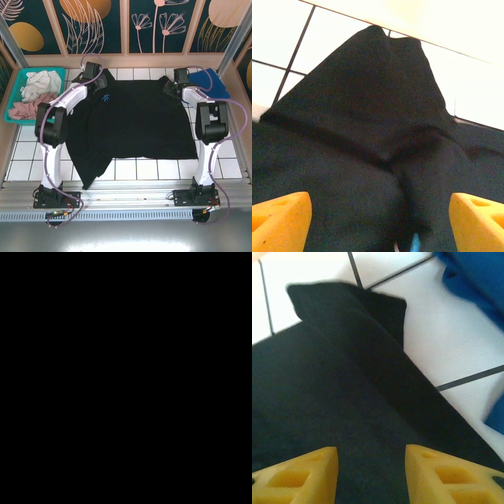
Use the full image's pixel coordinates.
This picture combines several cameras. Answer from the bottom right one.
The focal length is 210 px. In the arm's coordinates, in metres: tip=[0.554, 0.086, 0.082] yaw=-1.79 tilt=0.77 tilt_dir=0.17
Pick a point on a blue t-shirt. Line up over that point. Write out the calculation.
Blue t-shirt: at (497, 299)
Spot straight below the gripper: (399, 446)
Offset right in the picture ~ 0.069 m
Offset up in the picture ~ 0.086 m
Picture right, in the arm's axes = (cos(yaw), sin(yaw)) = (cos(-1.79), sin(-1.79)) = (-0.217, -0.976)
Picture up, in the arm's axes = (-sin(yaw), cos(yaw)) = (0.976, -0.217)
Move = offset right * picture right + offset up * picture up = 0.069 * (-0.217, -0.976) + 0.086 * (0.976, -0.217) = (0.069, -0.086) m
Target = tip + move = (0.554, 0.086) + (0.069, -0.086) = (0.623, 0.000) m
Distance to move = sqrt(0.069**2 + (-0.086)**2) = 0.110 m
Lined up before moving (within 0.02 m)? 0.110 >= 0.02, so no
